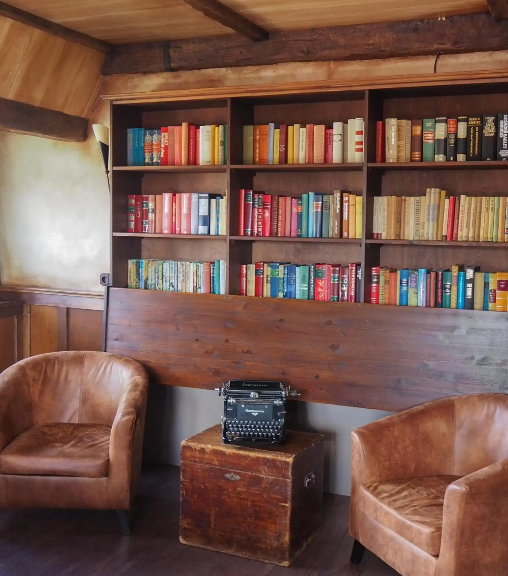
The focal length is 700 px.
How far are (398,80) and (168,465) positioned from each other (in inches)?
103

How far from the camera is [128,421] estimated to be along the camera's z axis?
11.0 ft

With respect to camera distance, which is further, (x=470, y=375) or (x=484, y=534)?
(x=470, y=375)

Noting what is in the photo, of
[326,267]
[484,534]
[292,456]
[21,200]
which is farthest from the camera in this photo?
[21,200]

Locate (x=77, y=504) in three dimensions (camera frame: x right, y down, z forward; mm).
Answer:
(-840, 1031, 3352)

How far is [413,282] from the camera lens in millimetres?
3508

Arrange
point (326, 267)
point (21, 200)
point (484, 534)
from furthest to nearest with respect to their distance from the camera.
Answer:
point (21, 200) > point (326, 267) > point (484, 534)

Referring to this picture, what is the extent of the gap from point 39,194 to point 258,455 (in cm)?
250

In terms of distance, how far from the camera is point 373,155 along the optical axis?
3.54m

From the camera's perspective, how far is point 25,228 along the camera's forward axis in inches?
187

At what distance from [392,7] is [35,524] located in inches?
120

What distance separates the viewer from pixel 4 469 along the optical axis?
335 cm

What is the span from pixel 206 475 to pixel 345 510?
35.6 inches

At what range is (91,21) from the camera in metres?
3.74

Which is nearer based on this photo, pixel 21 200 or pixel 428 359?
pixel 428 359

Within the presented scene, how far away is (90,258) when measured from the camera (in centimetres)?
453

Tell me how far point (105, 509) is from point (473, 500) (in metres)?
1.80

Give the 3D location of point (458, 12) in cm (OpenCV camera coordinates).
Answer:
(99, -134, 341)

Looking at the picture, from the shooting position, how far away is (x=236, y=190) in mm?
3856

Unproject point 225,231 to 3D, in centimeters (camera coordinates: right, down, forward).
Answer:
(-16, -31, 394)

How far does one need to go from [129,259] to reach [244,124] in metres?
1.08

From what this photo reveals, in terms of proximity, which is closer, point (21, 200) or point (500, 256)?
point (500, 256)

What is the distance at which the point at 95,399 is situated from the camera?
12.7 feet
